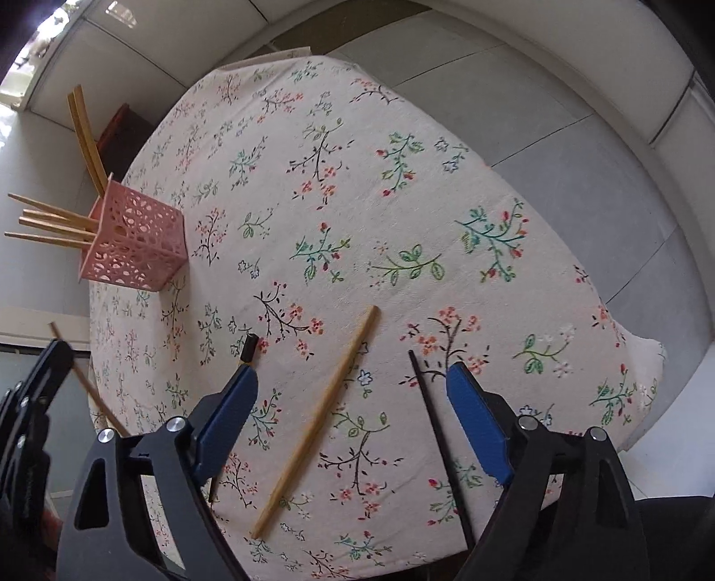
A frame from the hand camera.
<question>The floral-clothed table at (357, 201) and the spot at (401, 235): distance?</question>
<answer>3.9 cm</answer>
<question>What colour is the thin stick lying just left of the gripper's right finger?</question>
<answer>The stick is black.</answer>
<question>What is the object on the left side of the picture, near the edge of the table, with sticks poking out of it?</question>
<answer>A pink perforated basket</answer>
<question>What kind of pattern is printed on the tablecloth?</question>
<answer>Flowers and leafy sprigs</answer>
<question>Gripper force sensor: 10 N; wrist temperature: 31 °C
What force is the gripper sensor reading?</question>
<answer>The gripper force sensor reads 10 N.</answer>
